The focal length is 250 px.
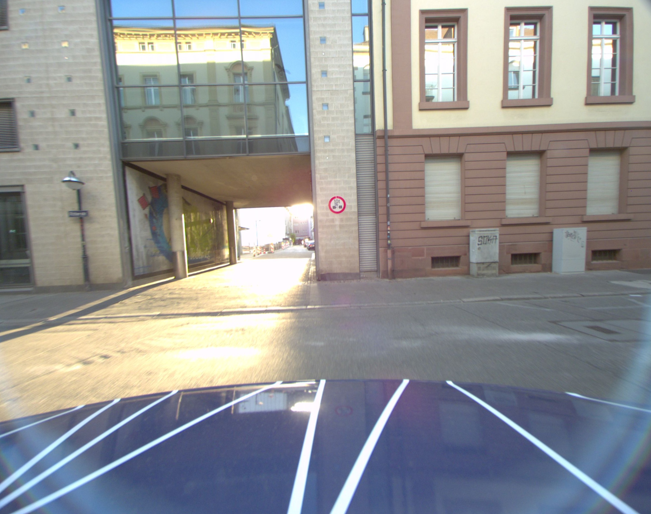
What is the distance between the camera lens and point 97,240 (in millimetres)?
7699

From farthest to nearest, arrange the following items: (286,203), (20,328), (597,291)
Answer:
1. (286,203)
2. (597,291)
3. (20,328)

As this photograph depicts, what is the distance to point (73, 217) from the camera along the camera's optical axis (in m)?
7.38

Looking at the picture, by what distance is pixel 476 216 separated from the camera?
804 cm

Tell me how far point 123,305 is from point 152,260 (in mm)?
2965

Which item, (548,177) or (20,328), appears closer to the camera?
(20,328)

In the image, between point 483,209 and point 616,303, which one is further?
point 483,209

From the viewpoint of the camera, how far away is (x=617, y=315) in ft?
16.2

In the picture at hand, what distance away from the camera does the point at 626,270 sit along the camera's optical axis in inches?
327

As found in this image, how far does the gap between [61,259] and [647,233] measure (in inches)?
755

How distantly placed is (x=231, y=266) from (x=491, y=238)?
14003 millimetres

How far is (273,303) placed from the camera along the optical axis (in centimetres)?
645

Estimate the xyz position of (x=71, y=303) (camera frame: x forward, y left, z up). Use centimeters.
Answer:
(708, 737, -133)

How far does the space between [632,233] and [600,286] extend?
3.22m

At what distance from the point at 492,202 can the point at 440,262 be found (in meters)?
2.53

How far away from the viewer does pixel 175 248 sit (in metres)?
9.78

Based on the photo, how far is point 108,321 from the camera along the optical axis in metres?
5.58

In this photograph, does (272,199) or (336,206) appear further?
(272,199)

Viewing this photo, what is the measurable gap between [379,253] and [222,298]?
4976mm

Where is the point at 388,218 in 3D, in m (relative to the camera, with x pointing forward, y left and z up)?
(7.79, -2.00, 1.22)

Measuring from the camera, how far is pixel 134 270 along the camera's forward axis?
8.34m

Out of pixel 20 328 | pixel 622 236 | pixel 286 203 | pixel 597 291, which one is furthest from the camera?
pixel 286 203

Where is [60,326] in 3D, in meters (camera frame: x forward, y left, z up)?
(5.39, 5.87, -1.54)
